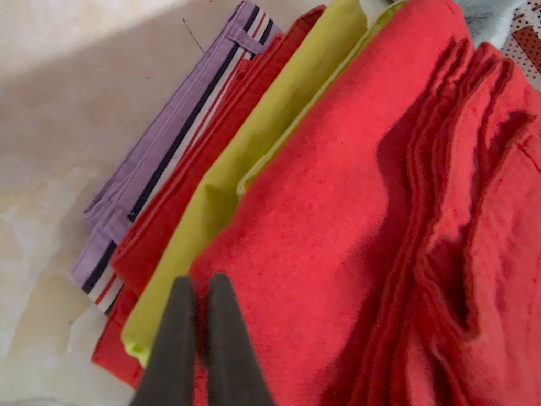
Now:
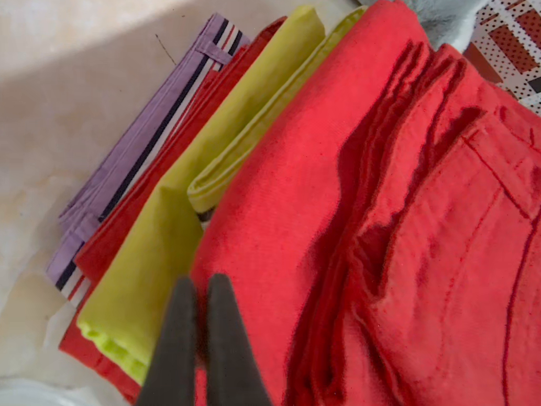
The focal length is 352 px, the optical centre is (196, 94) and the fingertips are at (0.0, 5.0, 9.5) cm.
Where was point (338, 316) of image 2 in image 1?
[398, 347]
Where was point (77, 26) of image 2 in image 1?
[101, 6]
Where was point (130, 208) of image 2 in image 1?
[168, 206]
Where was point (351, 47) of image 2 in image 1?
[388, 42]
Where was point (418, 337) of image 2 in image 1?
[513, 382]
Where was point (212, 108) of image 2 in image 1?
[252, 100]
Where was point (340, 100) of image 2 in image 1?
[377, 98]
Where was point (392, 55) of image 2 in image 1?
[434, 52]
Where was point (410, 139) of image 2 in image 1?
[465, 142]
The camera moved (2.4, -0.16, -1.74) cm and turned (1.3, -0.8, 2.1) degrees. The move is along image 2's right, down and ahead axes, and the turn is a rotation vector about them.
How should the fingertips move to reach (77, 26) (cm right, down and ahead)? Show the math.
In image 1: (101, 6)
Lens distortion: small
Corrected for the turn = (101, 6) rotated by (-1.3, 0.8, -2.1) degrees = (104, 18)
Disparity in x = 104 - 77 = 27 px
Pixels from centre = 104 - 196 = -92 px
Depth = (focal length * move right - pixels from centre * move ahead) / disparity = (352 * 2.4 - (-92) * (-1.74)) / 27 = (844.8 - 160.08) / 27 = 684.72 / 27 = 25.4 cm
Right of the camera ~ -8.6 cm
Down from the camera ~ -4.5 cm
From the fingertips = (right, down, depth) - fingertips = (-8.6, -4.5, 25.4) - (0.0, 5.0, 9.5) = (-8.6, -9.5, 15.9) cm
Between the fingers? no
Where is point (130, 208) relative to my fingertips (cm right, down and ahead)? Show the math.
In image 1: (168, 206)
Lens distortion: small
Corrected for the turn = (168, 206) rotated by (-1.3, 0.8, -2.1) degrees = (177, 216)
Disparity in x = 177 - 130 = 47 px
Pixels from centre = 177 - 196 = -19 px
Depth = (focal length * move right - pixels from centre * move ahead) / disparity = (352 * 2.4 - (-19) * (-1.74)) / 47 = (844.8 - 33.06) / 47 = 811.74 / 47 = 17.3 cm
Right of the camera ~ -3.3 cm
Down from the camera ~ 5.2 cm
From the fingertips = (right, down, depth) - fingertips = (-3.3, 5.2, 17.3) - (0.0, 5.0, 9.5) = (-3.3, 0.2, 7.8) cm
Between the fingers? no
